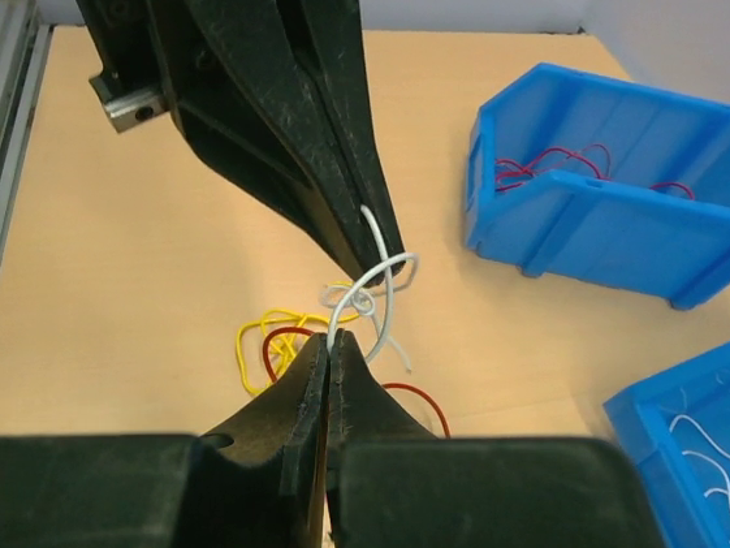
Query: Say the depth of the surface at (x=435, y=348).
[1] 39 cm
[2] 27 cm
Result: 1
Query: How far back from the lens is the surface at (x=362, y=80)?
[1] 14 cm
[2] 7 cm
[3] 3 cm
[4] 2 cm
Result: 1
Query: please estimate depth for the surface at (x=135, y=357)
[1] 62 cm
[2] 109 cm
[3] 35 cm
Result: 3
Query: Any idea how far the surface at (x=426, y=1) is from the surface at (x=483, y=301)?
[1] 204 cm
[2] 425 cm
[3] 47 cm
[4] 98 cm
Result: 3
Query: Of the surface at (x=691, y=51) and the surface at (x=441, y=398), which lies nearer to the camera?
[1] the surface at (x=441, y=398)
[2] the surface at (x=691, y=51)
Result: 1
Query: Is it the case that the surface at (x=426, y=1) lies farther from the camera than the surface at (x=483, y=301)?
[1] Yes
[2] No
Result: 1
